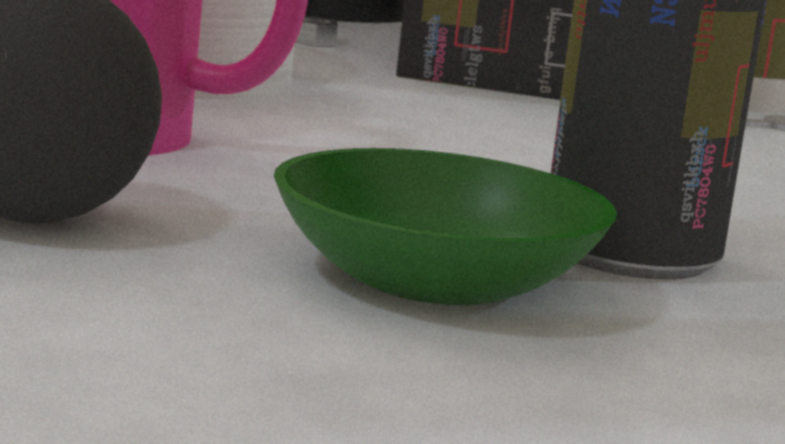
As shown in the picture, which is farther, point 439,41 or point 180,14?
point 439,41

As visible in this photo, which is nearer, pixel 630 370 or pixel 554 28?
pixel 630 370

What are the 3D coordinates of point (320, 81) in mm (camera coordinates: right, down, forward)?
(-29, -57, 726)

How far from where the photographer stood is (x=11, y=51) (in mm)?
452

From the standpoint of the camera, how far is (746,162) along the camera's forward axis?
667 mm

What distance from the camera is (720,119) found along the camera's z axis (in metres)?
0.491

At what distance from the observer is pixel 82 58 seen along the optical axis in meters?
0.457

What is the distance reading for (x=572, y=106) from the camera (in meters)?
0.502

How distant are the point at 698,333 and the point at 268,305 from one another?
11.1cm

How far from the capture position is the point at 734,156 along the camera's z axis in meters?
0.502

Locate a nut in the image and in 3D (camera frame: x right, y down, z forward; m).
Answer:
(317,32), at (-0.033, -0.085, 0.800)

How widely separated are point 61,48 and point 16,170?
1.32 inches

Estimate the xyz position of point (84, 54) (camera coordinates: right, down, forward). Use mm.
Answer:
(-79, -43, 457)

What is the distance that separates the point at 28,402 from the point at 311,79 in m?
0.379

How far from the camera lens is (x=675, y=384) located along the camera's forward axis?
420mm

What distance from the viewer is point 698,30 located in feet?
1.576

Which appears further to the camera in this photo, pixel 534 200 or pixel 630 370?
pixel 534 200

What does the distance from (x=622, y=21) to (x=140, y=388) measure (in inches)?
7.09
